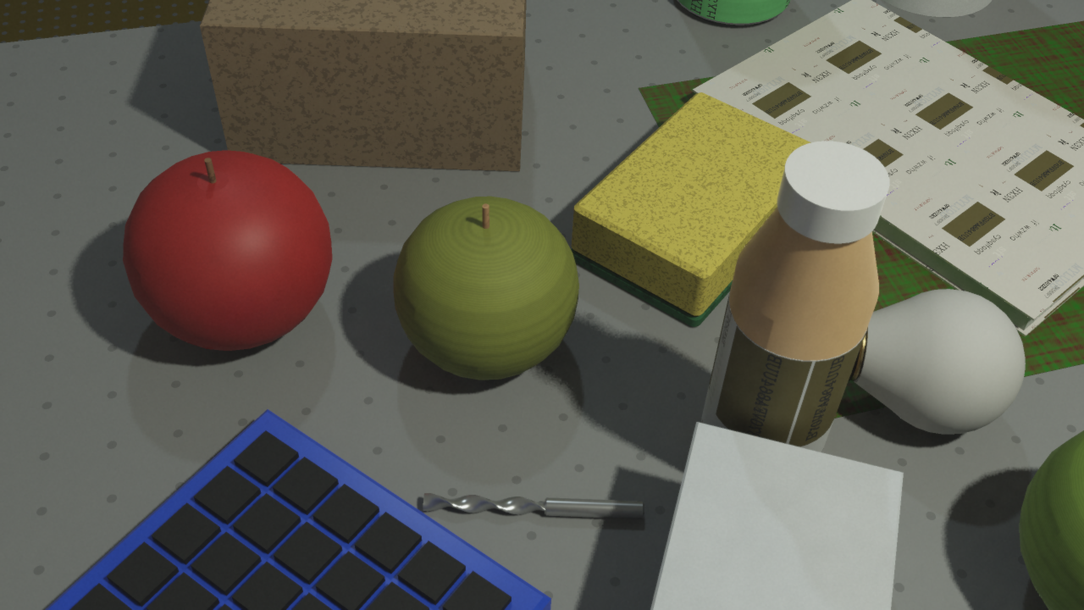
Prompt: Can you tell me whether the box seen at (370,80) or the bottle seen at (801,300) is closer to the camera?
Response: bottle

Prompt: The sponge seen at (684,207) — depth? Report lengths in cm. Round it.
Response: 48

Prompt: Work out which of the point at (849,161) and the point at (715,284) is closer to the camera.
Response: point at (849,161)

Prompt: Need to know if the point at (169,534) is further from the camera than the point at (670,164). Return a boolean.
Response: false

Prompt: Depth ordering question: the point at (779,443) in front of the point at (633,283) relative to the camera? Return a boolean.
Response: true

